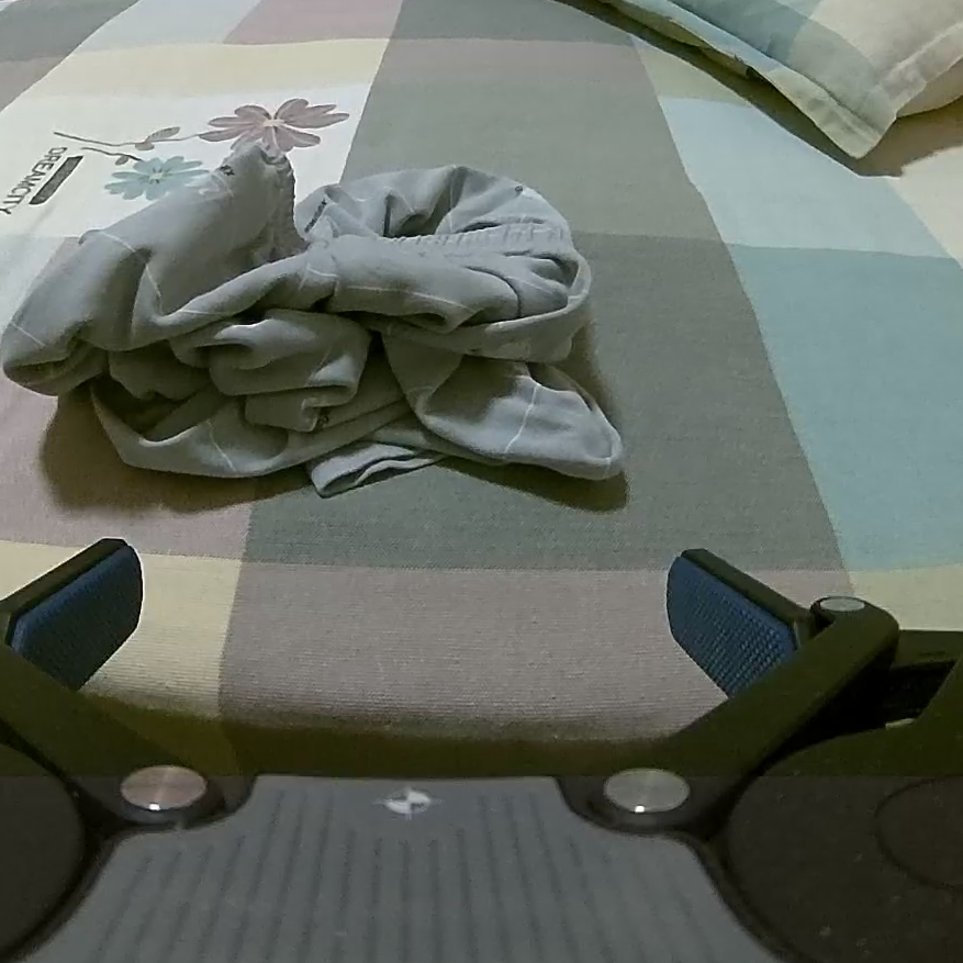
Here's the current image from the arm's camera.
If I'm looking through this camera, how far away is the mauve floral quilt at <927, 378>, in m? approx. 0.371m
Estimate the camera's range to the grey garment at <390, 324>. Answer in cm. approx. 33.2cm
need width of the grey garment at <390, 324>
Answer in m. approx. 0.219m
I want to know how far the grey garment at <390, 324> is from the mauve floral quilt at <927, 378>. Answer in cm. approx. 28.3cm
